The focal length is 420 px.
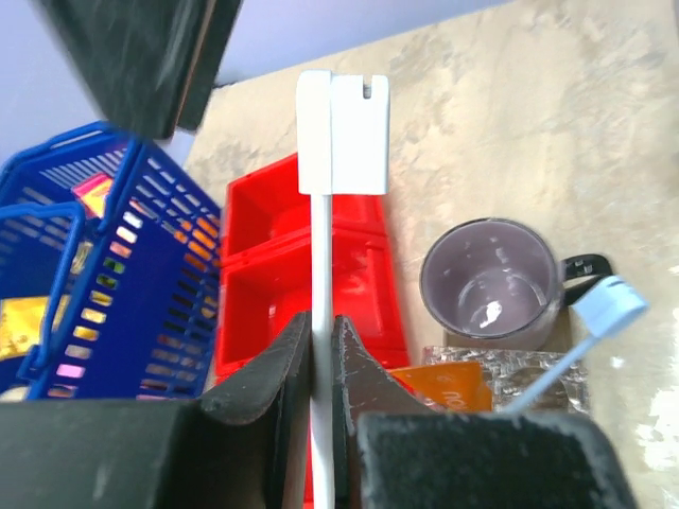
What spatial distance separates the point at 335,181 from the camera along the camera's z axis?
9.7cm

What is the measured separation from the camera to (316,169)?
0.316 ft

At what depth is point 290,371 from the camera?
93 mm

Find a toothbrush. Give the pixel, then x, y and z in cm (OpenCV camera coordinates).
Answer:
(321, 255), at (-0.6, -0.1, 10.9)

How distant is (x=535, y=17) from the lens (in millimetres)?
501

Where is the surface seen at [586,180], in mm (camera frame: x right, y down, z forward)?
(227, -73, 388)

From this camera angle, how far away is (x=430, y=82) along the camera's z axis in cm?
53.6

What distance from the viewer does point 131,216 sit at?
0.401 metres

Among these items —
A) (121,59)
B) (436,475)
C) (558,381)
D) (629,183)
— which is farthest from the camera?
(629,183)

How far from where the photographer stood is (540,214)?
1.293 ft

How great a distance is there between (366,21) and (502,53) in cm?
24.1

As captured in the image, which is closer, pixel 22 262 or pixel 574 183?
pixel 574 183

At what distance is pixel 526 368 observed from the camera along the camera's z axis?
0.819 ft

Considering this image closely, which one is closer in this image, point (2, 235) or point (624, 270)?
point (624, 270)

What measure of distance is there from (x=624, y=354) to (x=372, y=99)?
0.327m

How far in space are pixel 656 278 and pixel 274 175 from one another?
1.281 ft

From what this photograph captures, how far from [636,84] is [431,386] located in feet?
1.270

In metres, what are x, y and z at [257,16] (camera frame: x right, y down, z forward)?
(-0.147, -0.399, 0.677)
